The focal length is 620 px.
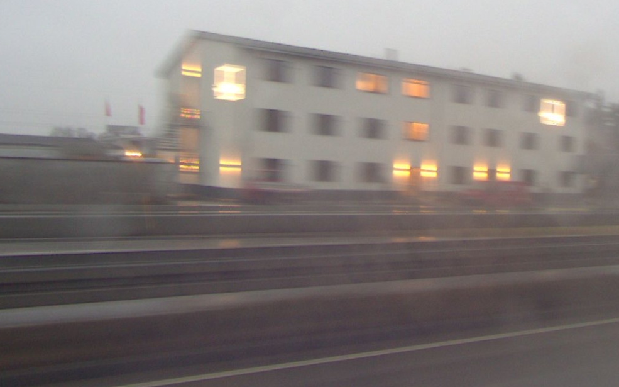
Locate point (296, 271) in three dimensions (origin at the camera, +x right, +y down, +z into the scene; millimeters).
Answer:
(-127, 762, 6366)

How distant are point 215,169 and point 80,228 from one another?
3449 centimetres

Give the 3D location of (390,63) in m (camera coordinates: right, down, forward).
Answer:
(5.56, -8.54, 41.86)

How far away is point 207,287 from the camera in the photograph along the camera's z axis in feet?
20.2

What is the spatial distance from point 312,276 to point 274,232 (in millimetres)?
610

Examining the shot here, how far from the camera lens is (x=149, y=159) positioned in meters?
30.5

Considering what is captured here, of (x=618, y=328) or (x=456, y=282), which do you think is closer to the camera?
(x=618, y=328)

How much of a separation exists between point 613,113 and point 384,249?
2209 inches

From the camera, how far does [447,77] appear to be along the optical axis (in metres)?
44.6

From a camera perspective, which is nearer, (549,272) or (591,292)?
(591,292)

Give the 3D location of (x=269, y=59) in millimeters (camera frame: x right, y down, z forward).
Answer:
(-2343, -7781, 37610)

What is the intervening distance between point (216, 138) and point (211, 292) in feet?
112

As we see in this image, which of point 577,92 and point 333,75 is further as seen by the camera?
point 577,92

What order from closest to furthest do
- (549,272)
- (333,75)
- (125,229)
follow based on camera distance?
(125,229) < (549,272) < (333,75)

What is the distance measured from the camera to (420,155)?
43747 mm

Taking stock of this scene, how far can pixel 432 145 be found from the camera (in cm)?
4423

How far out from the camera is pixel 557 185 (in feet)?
168

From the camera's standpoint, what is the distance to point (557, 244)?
814 cm

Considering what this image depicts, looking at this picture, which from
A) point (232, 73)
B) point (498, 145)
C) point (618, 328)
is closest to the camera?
point (618, 328)

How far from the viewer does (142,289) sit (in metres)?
5.70

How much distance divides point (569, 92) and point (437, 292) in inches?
1940

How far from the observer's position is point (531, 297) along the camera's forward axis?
7.61 m

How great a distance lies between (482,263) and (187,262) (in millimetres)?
3678
